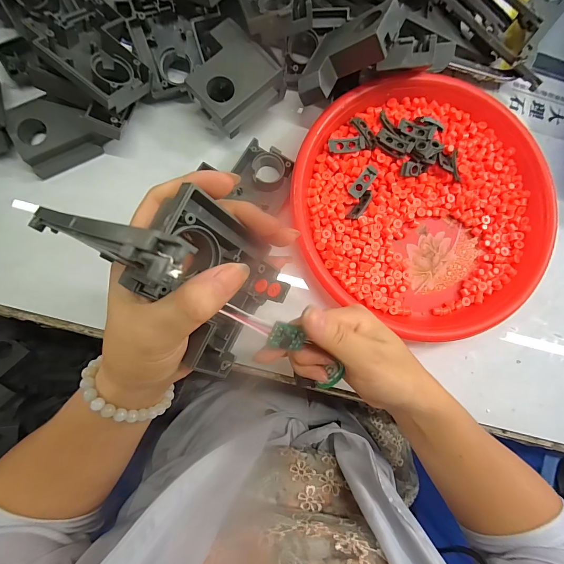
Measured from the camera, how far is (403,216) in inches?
12.18

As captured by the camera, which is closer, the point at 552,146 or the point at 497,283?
the point at 497,283

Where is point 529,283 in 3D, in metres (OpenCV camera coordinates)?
(0.236, 0.002, 0.285)

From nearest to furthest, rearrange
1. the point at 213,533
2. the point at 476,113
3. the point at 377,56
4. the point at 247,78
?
the point at 213,533, the point at 377,56, the point at 247,78, the point at 476,113

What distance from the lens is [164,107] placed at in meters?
0.327

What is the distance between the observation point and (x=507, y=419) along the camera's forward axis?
29.6 centimetres

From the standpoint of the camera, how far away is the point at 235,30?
297mm

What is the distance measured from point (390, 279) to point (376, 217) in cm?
6.3

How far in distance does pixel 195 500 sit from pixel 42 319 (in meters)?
0.220

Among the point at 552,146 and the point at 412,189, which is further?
the point at 552,146

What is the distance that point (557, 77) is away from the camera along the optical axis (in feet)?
1.179

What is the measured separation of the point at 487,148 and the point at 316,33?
205 millimetres

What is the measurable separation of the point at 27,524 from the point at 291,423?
22.0cm

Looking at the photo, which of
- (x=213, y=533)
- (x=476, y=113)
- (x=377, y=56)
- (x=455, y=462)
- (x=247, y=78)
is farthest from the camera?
(x=476, y=113)

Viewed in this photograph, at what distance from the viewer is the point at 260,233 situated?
6.94 inches

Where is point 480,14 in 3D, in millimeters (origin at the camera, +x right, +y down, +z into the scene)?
(205, -273, 327)

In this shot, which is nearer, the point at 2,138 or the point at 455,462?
the point at 455,462

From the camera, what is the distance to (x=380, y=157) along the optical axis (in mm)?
310

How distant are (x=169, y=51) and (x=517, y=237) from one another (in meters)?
0.380

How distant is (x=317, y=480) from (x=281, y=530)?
0.306ft

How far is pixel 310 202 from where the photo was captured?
30.9 cm

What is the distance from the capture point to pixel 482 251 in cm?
31.3

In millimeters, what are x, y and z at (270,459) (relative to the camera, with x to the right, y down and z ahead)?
(-11, 177, 300)
